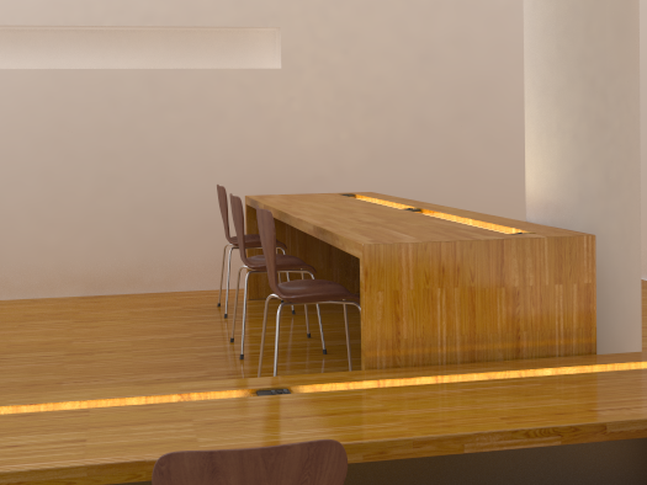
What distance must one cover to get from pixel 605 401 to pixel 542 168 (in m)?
1.32

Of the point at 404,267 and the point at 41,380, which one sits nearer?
the point at 404,267

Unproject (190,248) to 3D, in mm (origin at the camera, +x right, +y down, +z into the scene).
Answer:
(-825, 31, 6857)

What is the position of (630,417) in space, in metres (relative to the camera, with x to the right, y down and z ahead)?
(0.75, 0.43, 2.67)

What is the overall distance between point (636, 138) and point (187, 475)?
2410 millimetres

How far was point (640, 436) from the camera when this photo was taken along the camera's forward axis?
267cm

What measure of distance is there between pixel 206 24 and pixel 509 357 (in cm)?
397

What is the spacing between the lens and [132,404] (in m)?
3.05

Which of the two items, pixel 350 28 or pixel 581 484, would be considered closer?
pixel 581 484

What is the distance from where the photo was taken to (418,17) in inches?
275

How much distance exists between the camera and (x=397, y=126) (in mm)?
7029

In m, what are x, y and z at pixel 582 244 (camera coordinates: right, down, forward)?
(0.82, 0.01, 3.43)

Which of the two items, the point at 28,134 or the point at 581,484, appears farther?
the point at 28,134

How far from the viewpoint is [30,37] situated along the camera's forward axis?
6783mm

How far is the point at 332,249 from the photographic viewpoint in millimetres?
6492

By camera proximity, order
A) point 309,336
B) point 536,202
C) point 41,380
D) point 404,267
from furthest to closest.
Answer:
1. point 309,336
2. point 41,380
3. point 536,202
4. point 404,267

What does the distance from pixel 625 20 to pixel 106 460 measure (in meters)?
2.46

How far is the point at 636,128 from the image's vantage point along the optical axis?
12.9 ft

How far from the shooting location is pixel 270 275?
389cm

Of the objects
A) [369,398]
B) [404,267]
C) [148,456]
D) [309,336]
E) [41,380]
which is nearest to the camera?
[148,456]

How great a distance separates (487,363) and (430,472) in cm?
37

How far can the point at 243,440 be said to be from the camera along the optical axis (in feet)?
8.48

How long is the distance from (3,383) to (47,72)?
9.11 ft
